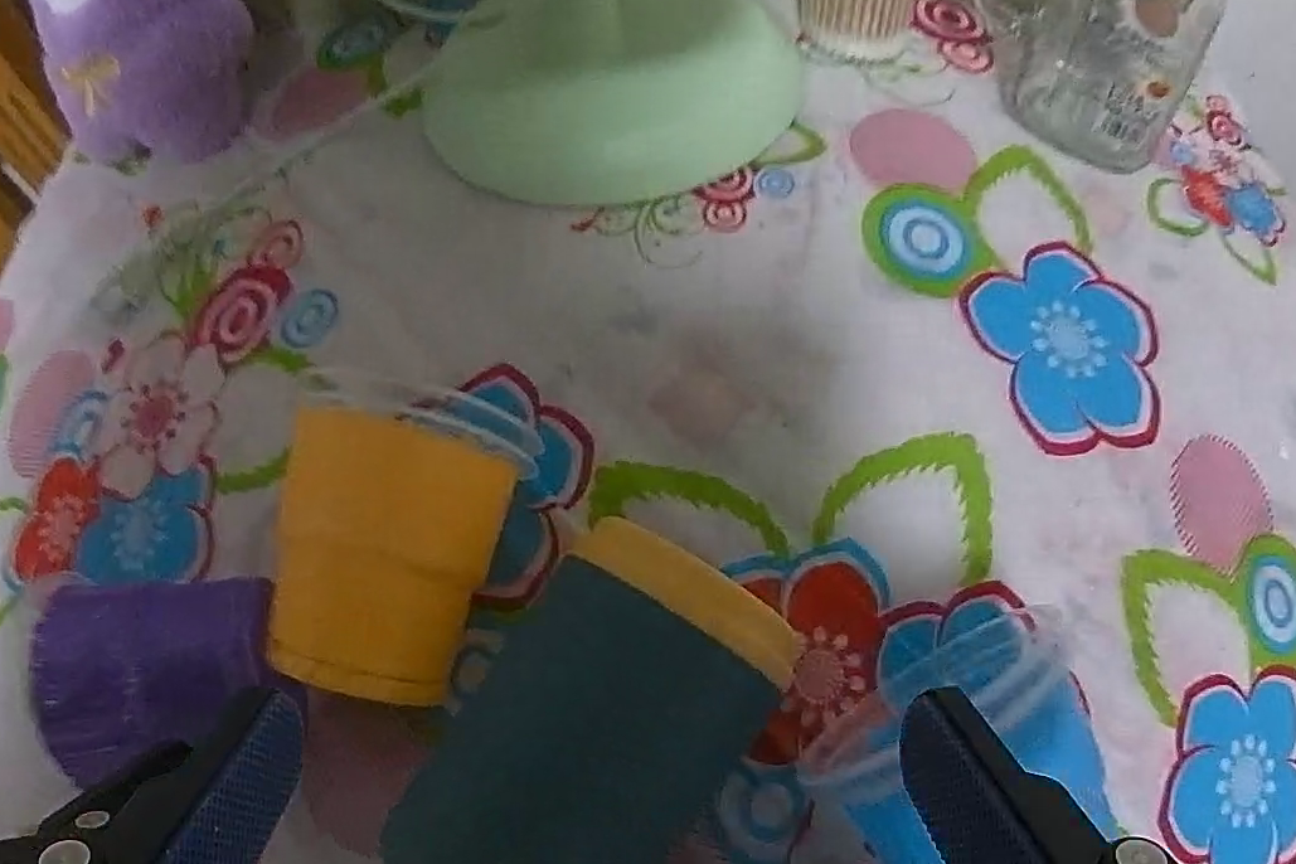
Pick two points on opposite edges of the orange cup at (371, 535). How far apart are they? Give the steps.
Actual size ≈ 6.0 cm
Opposite edges: (279, 512), (489, 565)
Apparent size = √((489 - 279)² + (565 - 512)²) = 217 px
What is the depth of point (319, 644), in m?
0.189
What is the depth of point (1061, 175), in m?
0.279
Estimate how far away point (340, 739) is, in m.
0.227
